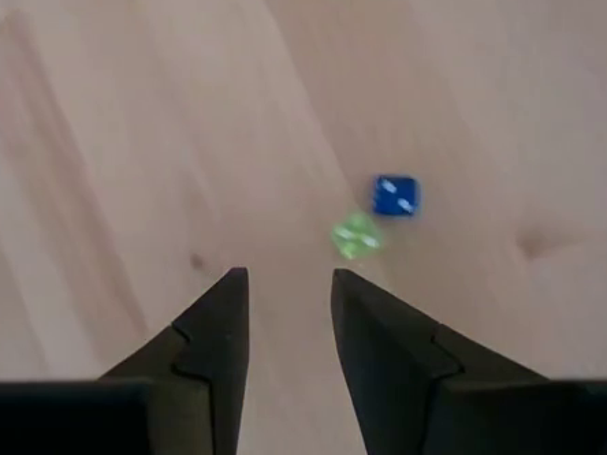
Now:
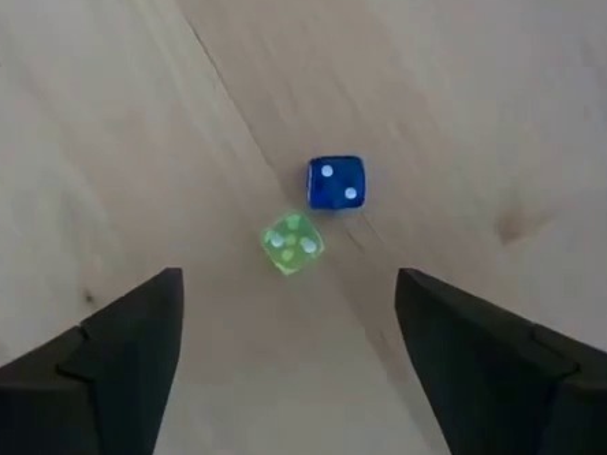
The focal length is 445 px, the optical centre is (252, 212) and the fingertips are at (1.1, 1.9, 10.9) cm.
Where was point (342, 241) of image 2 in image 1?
[396, 239]
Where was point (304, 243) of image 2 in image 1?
[365, 238]
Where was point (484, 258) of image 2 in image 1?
[510, 268]
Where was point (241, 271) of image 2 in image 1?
[313, 255]
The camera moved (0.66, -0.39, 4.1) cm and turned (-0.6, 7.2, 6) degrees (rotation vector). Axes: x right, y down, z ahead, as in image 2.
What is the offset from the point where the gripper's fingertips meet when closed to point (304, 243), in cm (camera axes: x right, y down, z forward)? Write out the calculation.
Match in image 1: (365, 238)
Lens distortion: small
Corrected for the turn = (365, 238) rotated by (0.6, -7.2, -6) degrees = (309, 224)
Disparity in y = 224 - 243 = -19 px
Pixels from centre = 224 - 212 = 12 px
Depth = (focal length * move down - pixels from centre * move ahead) / disparity = (445 * (-0.39) - 12 * 4.1) / (-19) = (-173.55 - 49.2) / (-19) = -222.75 / (-19) = 11.7 cm
Right of the camera = (x - centre x) * depth / focal length = (304 - 252) * 11.7 / 445 = 1.4 cm
Down from the camera = (y - centre y) * depth / focal length = (243 - 212) * 11.7 / 445 = 0.8 cm
From the fingertips = (right, down, depth) - fingertips = (1.4, 0.8, 11.7) - (1.1, 1.9, 10.9) = (0.3, -1.1, 0.8) cm
Between the fingers? maybe
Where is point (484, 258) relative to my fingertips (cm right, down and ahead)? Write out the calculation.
Match in image 1: (510, 268)
Lens distortion: small
Corrected for the turn = (510, 268) rotated by (0.6, -7.2, -6) degrees = (444, 237)
Disparity in x = 444 - 484 = -40 px
Pixels from centre = 444 - 252 = 192 px
Depth = (focal length * move right - pixels from centre * move ahead) / disparity = (445 * 0.66 - 192 * 4.1) / (-40) = (293.7 - 787.2) / (-40) = -493.5 / (-40) = 12.3 cm
Right of the camera = (x - centre x) * depth / focal length = (484 - 252) * 12.3 / 445 = 6.4 cm
Down from the camera = (y - centre y) * depth / focal length = (258 - 212) * 12.3 / 445 = 1.3 cm
From the fingertips = (right, down, depth) - fingertips = (6.4, 1.3, 12.3) - (1.1, 1.9, 10.9) = (5.3, -0.6, 1.4) cm
Between the fingers? no
